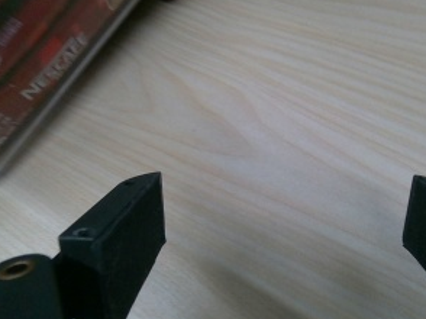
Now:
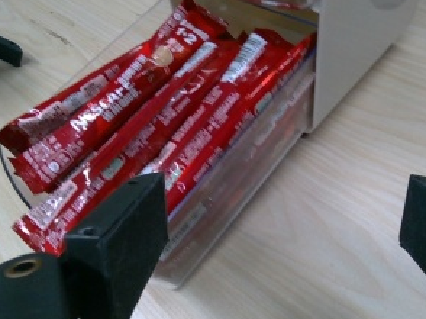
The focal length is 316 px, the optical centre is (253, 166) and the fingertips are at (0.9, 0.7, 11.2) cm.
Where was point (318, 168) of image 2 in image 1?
[184, 32]
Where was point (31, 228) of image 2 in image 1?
out of view
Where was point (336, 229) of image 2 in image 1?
[202, 93]
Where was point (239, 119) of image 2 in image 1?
out of view
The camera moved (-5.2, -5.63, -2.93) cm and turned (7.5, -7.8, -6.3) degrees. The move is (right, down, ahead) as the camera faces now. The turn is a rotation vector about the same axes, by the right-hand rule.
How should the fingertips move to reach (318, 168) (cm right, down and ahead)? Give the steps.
In image 1: (184, 32)
Lens distortion: small
Corrected for the turn = (184, 32) rotated by (-7.5, 7.8, 6.3) degrees = (242, 76)
Parallax in y = 76 - 168 = -92 px
Pixels from centre = 76 - 166 = -90 px
Depth = (focal length * move down - pixels from centre * move ahead) / parallax = (316 * (-5.63) - (-90) * (-2.93)) / (-92) = (-1779.08 - 263.7) / (-92) = -2042.78 / (-92) = 22.2 cm
Right of the camera = (x - centre x) * depth / focal length = (318 - 253) * 22.2 / 316 = 4.6 cm
Down from the camera = (y - centre y) * depth / focal length = (168 - 166) * 22.2 / 316 = 0.1 cm
From the fingertips = (right, down, depth) - fingertips = (4.6, 0.1, 22.2) - (0.9, 0.7, 11.2) = (3.7, -0.6, 11.0) cm
Would closing now pinch that exact spot? no
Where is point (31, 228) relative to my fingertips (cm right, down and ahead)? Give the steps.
In image 1: out of view, so can't triangulate
Depth by eye ~ 14.0 cm
Right of the camera = (x - centre x) * depth / focal length = (31 - 253) * 14.0 / 316 = -9.8 cm
Down from the camera = (y - centre y) * depth / focal length = (228 - 166) * 14.0 / 316 = 2.7 cm
From the fingertips = (right, down, depth) - fingertips = (-9.8, 2.7, 14.0) - (0.9, 0.7, 11.2) = (-10.7, 2.0, 2.8) cm
Would closing now pinch that exact spot? no
